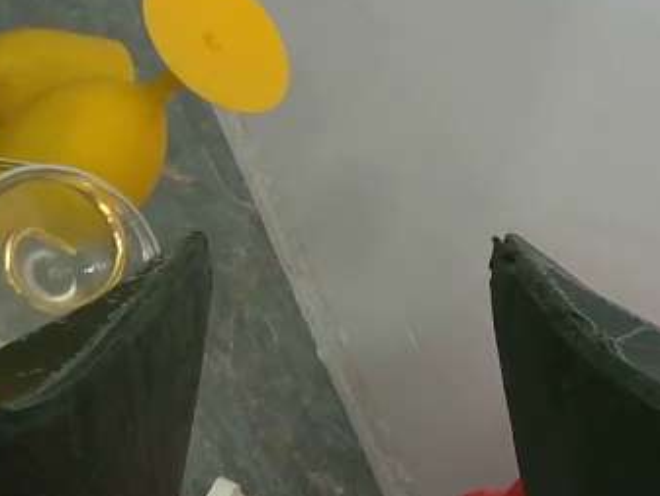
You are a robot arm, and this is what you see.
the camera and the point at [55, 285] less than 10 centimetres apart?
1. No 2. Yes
1.
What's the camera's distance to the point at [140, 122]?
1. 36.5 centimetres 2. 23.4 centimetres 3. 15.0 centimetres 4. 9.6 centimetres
1.
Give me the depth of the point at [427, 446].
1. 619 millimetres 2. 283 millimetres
1.
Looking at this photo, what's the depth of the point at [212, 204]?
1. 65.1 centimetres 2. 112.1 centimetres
1.
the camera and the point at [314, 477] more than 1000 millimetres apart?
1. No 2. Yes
1.
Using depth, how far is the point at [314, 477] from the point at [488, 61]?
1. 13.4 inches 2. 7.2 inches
1.
